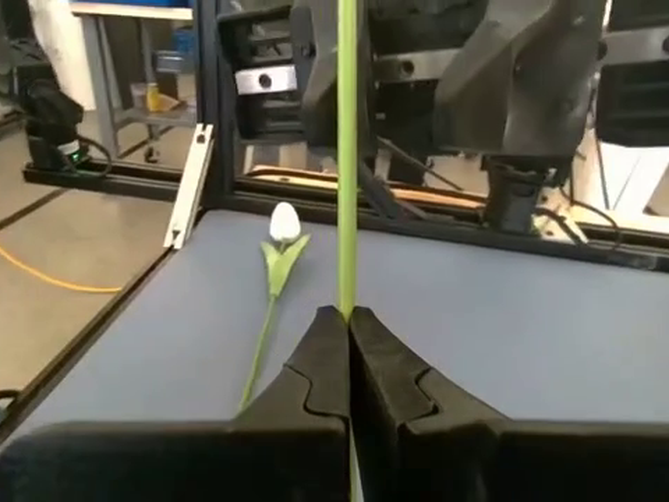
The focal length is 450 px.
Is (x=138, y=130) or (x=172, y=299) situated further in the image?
(x=138, y=130)

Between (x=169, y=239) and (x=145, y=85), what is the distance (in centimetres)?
252.8

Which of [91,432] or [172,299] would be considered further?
[172,299]

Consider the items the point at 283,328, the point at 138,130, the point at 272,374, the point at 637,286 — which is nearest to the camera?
the point at 272,374

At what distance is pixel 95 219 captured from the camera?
7.627 feet

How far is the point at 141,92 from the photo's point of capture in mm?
2622

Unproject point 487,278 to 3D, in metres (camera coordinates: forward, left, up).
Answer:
(0.484, -0.159, -0.029)

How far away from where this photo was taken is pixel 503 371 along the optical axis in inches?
14.35

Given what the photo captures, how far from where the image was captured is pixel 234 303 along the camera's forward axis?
0.405m

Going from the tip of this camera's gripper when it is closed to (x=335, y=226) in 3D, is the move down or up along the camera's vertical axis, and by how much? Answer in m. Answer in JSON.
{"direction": "up", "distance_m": 0.049}

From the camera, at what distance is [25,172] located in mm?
589

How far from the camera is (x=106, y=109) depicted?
2344 millimetres

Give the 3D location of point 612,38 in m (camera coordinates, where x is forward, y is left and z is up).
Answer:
(0.149, -0.089, 0.068)

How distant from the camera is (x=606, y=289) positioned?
484 mm

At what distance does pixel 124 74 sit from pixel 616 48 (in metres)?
2.874

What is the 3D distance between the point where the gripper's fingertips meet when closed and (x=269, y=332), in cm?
27.8

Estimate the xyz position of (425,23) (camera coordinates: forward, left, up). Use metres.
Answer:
(0.164, -0.033, 0.082)

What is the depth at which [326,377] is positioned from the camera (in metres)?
0.070

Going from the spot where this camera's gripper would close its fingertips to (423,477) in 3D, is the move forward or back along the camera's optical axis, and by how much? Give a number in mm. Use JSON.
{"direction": "back", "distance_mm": 54}

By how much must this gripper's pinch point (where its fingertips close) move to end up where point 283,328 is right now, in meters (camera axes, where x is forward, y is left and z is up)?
(0.272, 0.047, -0.047)

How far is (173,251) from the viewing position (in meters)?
0.471

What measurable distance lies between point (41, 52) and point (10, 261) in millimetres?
1750

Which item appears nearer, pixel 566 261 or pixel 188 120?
pixel 566 261

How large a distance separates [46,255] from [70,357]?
78.94 inches

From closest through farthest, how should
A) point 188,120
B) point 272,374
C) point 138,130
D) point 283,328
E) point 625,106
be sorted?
1. point 625,106
2. point 272,374
3. point 283,328
4. point 188,120
5. point 138,130

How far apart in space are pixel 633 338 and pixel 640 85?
0.338 m

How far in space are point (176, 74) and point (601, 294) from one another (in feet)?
8.874
